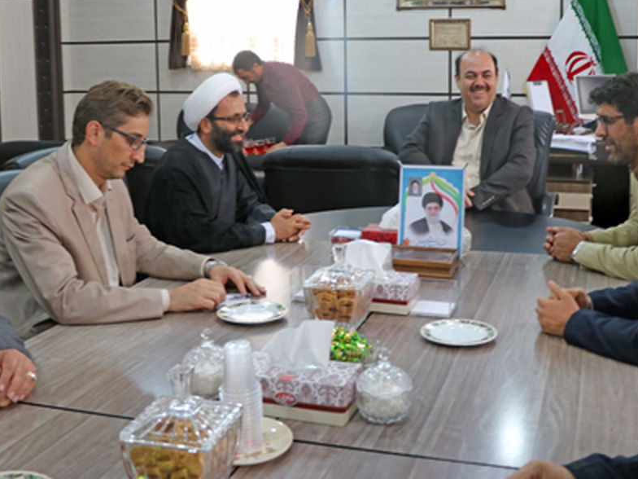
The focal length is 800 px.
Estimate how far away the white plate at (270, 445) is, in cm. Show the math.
Opposite edges: (271, 417), (238, 466)
Real span ≈ 10.6 cm
Span in pixels = √((271 − 238)² + (466 − 417)²) = 59 px
Depth = focal length × real span ÷ span in pixels = 800 × 10.6 ÷ 59 = 143.7 cm
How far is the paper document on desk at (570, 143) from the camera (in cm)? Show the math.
Opposite edges: (550, 144), (595, 146)
Real span ≈ 28.0 cm
Span in pixels = √((595 − 550)² + (146 − 144)²) = 45 px
Depth = focal length × real span ÷ span in pixels = 800 × 28.0 ÷ 45 = 497.8 cm
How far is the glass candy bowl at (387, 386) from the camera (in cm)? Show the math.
Opposite edges: (383, 347), (383, 425)
Real span ≈ 14.7 cm
Span in pixels = 425 − 347 = 78 px
Depth = focal length × real span ÷ span in pixels = 800 × 14.7 ÷ 78 = 150.8 cm
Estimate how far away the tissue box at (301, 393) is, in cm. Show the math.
Opposite edges: (253, 356), (361, 370)
Real span ≈ 21.0 cm
Span in pixels = √((361 − 253)² + (370 − 356)²) = 109 px
Depth = focal length × real span ÷ span in pixels = 800 × 21.0 ÷ 109 = 154.1 cm
